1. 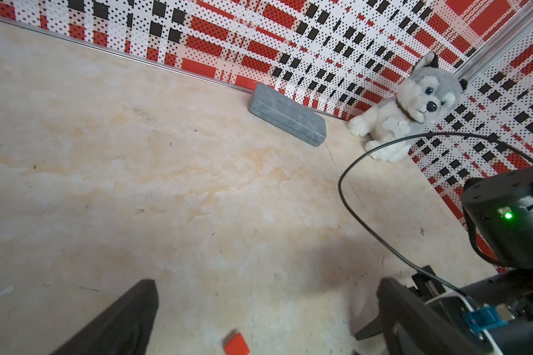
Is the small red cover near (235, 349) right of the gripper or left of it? left
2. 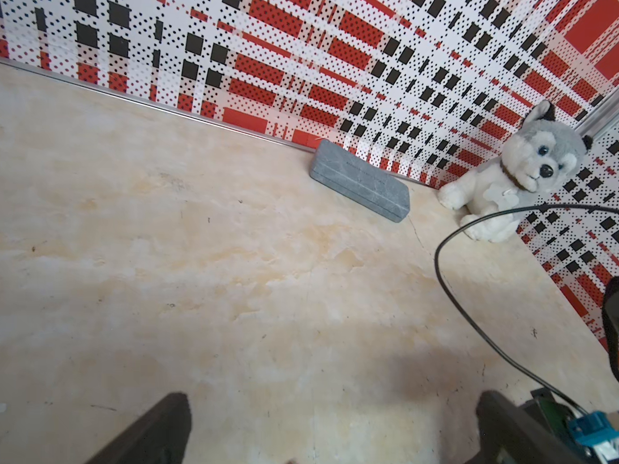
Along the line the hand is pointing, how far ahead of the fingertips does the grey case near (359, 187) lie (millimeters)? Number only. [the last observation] 361
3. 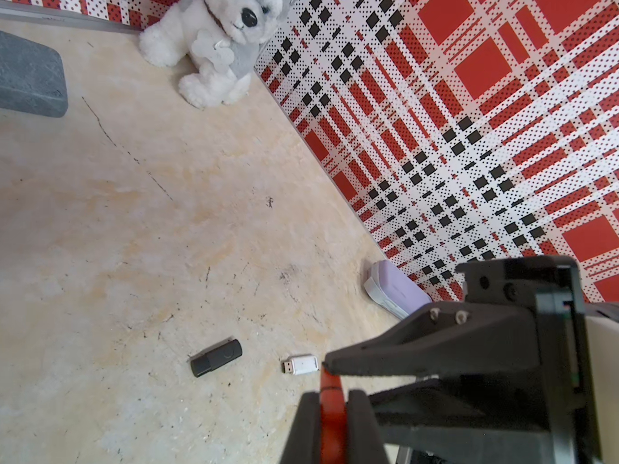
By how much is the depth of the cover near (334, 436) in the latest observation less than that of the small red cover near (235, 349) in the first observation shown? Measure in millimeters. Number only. 119
